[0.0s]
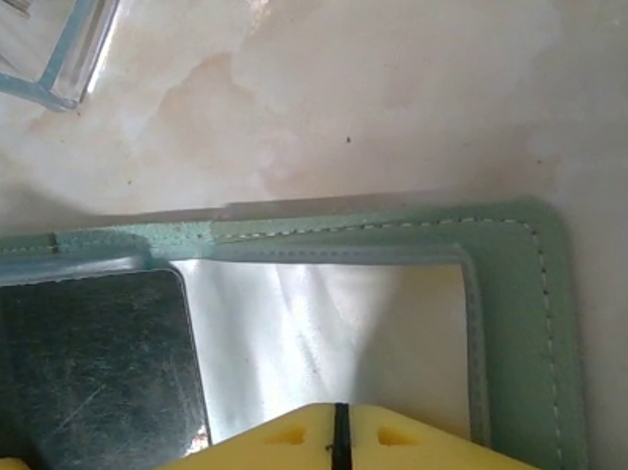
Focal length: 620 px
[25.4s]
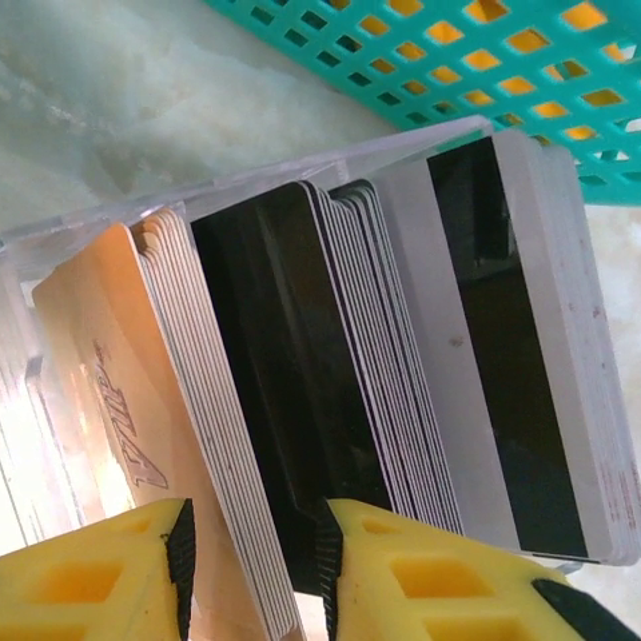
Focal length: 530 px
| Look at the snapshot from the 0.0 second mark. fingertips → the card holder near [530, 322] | 0.03 m. |
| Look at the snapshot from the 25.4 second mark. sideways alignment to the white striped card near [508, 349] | Right 0.05 m. |
